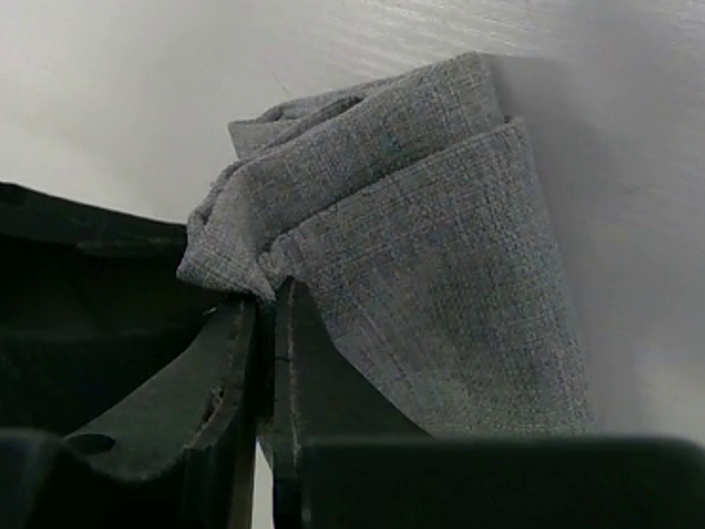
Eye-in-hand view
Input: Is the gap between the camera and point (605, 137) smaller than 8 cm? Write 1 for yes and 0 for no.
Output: 0
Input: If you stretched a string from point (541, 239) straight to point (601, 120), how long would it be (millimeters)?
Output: ~26 mm
